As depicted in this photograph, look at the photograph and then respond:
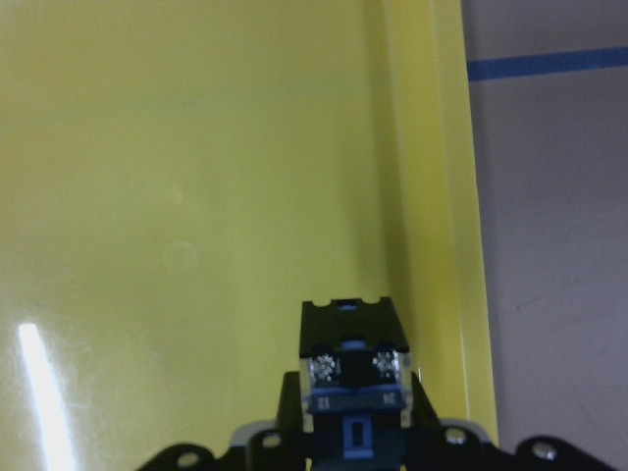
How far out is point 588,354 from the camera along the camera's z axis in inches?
9.27

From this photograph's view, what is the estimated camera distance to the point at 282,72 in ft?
0.70

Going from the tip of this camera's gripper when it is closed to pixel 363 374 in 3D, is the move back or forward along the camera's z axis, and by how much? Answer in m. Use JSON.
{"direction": "back", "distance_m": 0.040}

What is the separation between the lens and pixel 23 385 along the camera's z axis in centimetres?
20.8

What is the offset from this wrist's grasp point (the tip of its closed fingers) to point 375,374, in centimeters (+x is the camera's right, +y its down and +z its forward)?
(0.4, -2.1, -4.0)

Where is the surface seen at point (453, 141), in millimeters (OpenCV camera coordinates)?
(58, -39, 192)

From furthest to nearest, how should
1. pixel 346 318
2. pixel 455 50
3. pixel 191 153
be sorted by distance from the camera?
1. pixel 191 153
2. pixel 455 50
3. pixel 346 318

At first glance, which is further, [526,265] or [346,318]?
[526,265]

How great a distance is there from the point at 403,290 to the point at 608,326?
0.11 m

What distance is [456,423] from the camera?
11.6 centimetres

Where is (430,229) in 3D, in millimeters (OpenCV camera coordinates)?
(52, -3, 207)

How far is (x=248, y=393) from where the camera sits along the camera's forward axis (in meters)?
0.22

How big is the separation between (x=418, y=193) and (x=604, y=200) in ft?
0.34

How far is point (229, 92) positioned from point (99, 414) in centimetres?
16.1

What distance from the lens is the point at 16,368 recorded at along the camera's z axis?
0.21 metres

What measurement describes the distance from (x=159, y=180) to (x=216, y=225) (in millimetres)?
33

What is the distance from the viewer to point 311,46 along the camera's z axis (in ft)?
0.70

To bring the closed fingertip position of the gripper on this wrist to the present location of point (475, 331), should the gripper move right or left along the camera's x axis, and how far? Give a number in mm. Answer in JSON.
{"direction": "right", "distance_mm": 57}

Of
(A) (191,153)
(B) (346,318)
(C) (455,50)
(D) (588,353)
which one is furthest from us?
(D) (588,353)

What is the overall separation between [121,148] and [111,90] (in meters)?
0.03

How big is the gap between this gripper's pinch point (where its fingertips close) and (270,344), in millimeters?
66

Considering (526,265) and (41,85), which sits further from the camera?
(526,265)

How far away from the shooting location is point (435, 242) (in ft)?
0.67

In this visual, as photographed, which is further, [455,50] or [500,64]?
[500,64]

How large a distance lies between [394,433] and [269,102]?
0.15m

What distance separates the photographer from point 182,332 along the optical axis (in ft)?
0.70

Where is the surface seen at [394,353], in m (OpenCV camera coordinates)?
(0.021, 0.031, 0.121)
